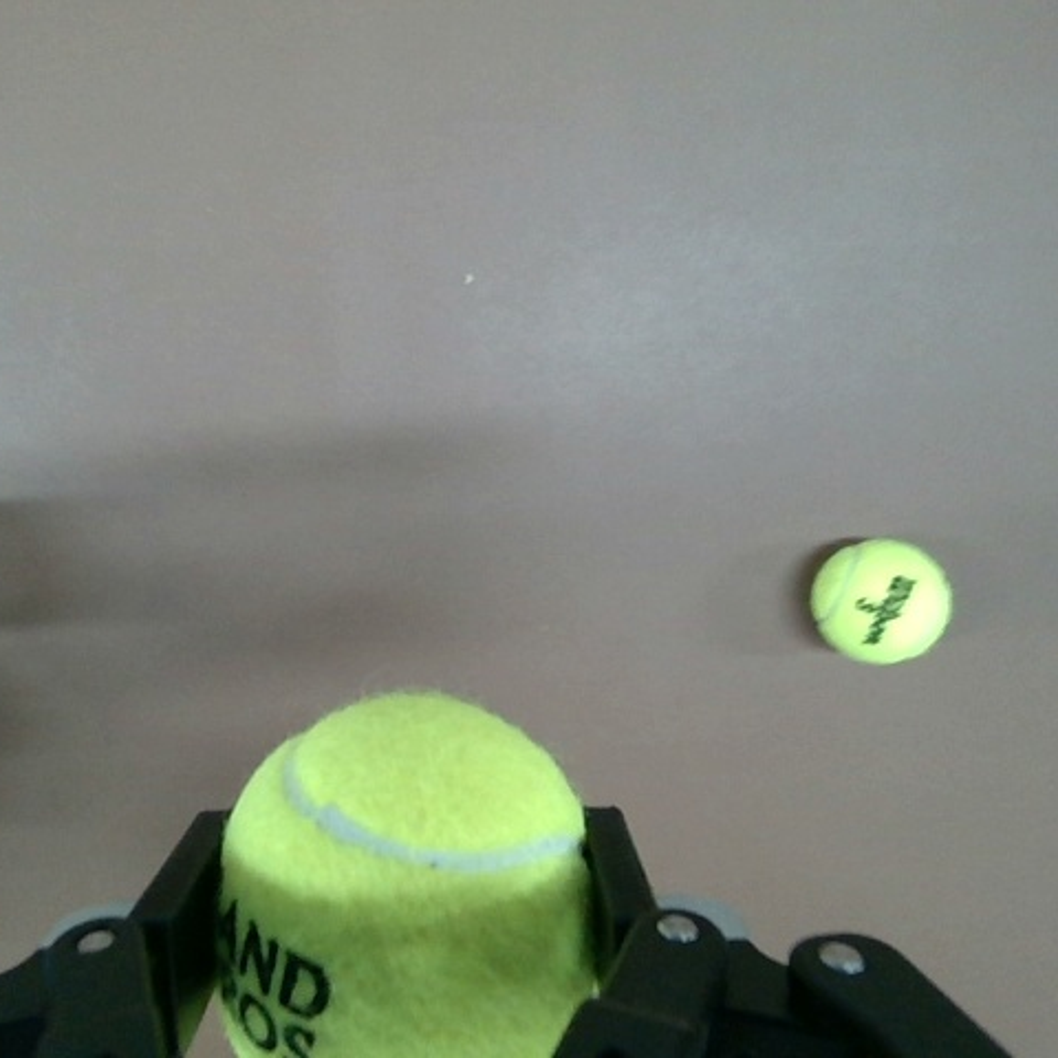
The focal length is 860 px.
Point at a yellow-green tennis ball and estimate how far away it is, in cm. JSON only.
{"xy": [404, 871], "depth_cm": 11.5}
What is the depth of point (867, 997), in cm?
9.6
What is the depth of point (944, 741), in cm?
51.5
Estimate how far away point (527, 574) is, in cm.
50.8
